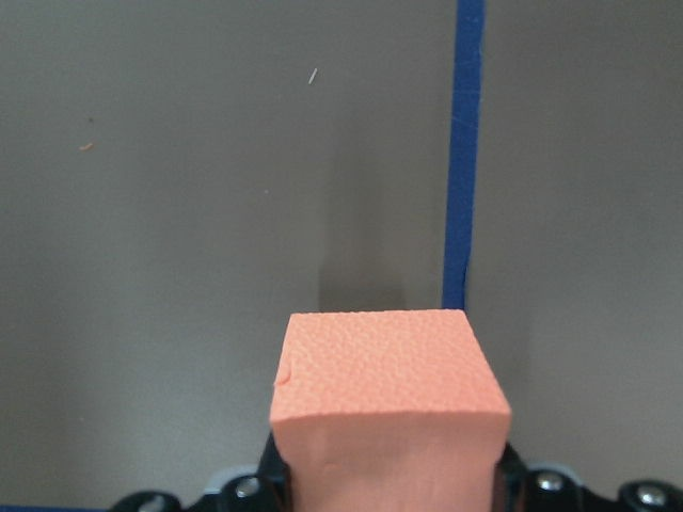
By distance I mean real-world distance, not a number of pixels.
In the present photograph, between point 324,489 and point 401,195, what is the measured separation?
104 mm

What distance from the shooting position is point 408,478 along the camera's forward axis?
12.2 cm

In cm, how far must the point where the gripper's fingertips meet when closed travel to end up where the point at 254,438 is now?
6.7

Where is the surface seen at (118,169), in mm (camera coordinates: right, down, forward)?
(-85, -33, 187)

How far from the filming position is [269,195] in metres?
0.19

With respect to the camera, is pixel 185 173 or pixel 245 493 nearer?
pixel 245 493

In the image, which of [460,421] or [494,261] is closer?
[460,421]

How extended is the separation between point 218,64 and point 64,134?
64 millimetres

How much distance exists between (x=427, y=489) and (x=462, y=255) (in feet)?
0.29

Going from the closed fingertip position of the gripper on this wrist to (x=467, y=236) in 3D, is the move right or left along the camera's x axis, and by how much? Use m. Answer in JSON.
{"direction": "right", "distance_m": 0.035}

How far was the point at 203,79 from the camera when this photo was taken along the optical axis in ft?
0.59

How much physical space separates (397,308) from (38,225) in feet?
0.47

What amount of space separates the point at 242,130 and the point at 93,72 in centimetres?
5.9

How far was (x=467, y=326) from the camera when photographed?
0.15 m

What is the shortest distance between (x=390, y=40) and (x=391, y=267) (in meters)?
0.08

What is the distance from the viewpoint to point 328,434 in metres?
0.12

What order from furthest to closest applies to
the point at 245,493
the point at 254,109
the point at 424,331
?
1. the point at 254,109
2. the point at 424,331
3. the point at 245,493

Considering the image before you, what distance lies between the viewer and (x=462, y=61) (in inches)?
6.91

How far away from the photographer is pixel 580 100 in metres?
0.18

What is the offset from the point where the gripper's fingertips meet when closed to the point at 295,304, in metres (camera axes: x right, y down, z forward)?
(-0.031, -0.039, 0.032)

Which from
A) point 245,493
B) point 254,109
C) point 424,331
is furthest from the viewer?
point 254,109

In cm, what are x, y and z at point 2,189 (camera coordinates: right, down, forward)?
(-13.1, -2.6, 19.0)

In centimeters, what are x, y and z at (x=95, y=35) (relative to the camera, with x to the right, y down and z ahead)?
(-9.0, -8.1, 17.9)

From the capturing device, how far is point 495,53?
175mm

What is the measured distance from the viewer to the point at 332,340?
0.14 m

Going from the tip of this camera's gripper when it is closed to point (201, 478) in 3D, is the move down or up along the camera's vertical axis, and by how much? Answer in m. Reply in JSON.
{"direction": "down", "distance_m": 0.035}
